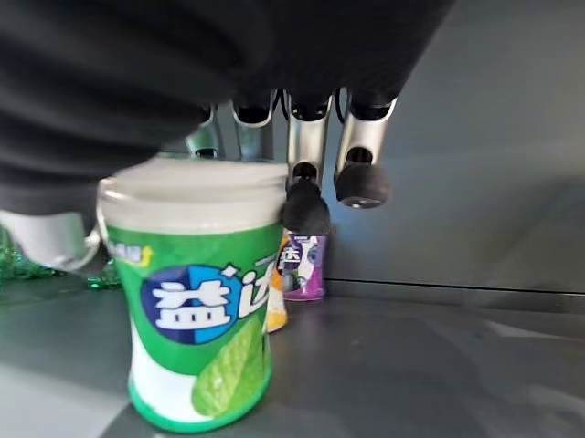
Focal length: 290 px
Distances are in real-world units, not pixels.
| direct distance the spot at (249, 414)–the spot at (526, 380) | 13.4 cm |
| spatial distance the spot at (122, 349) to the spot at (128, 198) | 14.1 cm |
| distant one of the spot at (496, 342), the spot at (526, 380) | the spot at (496, 342) |
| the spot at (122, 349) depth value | 17.7 cm |
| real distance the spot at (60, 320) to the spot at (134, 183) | 21.8 cm |
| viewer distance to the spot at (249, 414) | 10.7 cm |
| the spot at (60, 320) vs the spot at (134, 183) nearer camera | the spot at (134, 183) |
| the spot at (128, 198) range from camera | 7.6 cm |
